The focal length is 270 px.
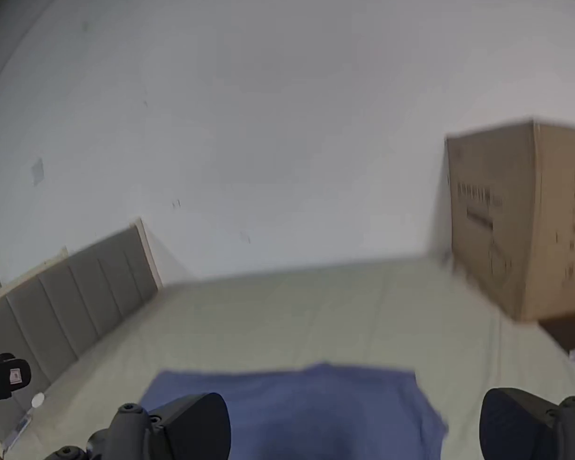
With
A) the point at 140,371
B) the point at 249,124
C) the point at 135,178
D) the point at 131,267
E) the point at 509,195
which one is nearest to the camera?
the point at 509,195

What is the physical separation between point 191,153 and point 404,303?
3.670ft

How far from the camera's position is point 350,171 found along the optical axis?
3.512ft

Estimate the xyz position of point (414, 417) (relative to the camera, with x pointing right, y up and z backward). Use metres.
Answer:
(0.200, -0.312, -0.333)

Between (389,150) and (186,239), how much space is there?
1.042 m

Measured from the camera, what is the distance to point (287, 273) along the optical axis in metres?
1.171

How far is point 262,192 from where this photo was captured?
3.877ft

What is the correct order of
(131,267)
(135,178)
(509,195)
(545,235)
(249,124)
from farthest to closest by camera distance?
(135,178), (131,267), (249,124), (509,195), (545,235)

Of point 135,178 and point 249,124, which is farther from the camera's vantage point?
point 135,178

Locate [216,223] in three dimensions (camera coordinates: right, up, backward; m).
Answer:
(-0.340, 0.036, -1.270)

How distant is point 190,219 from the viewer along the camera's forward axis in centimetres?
130.0

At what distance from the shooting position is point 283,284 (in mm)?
1052

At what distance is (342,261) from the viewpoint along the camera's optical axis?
116.2 cm

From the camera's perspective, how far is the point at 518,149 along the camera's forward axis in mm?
435

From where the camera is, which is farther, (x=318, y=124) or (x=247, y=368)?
(x=318, y=124)

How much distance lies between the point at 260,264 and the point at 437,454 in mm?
1082

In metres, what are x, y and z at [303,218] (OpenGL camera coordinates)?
(0.068, 0.048, -1.165)

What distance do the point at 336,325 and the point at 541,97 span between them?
4.377ft

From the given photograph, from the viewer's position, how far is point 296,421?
1.298 ft

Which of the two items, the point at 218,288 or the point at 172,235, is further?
the point at 172,235

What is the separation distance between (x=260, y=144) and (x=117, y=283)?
2.959ft

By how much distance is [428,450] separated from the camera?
0.261m

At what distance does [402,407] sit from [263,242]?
957 millimetres
